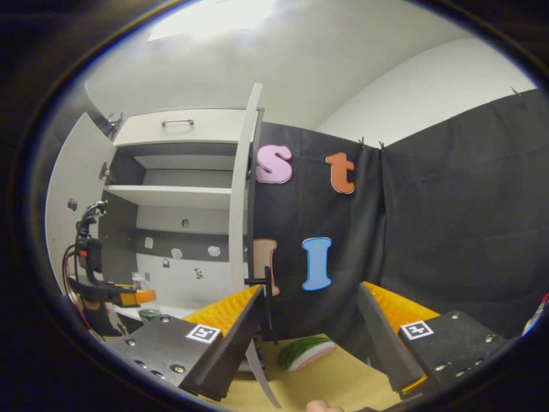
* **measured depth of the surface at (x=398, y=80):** 91.1 centimeters
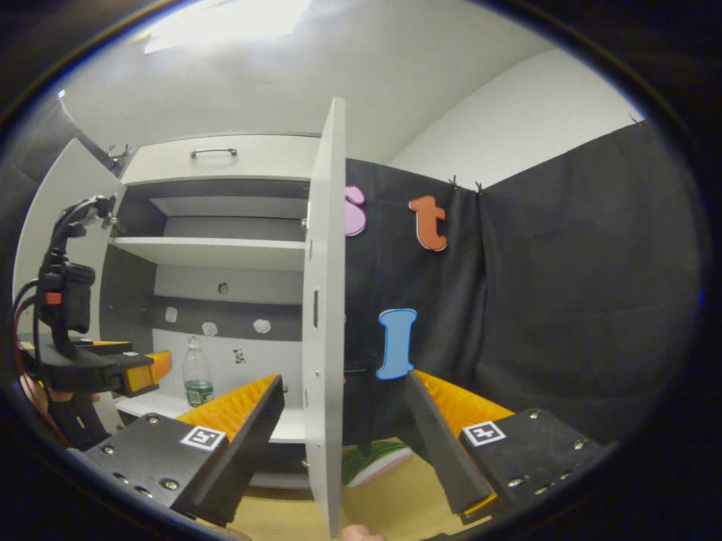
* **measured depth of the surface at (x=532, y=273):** 76.9 centimeters
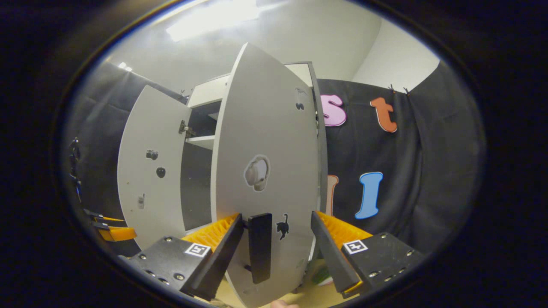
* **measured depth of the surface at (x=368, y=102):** 63.1 centimeters
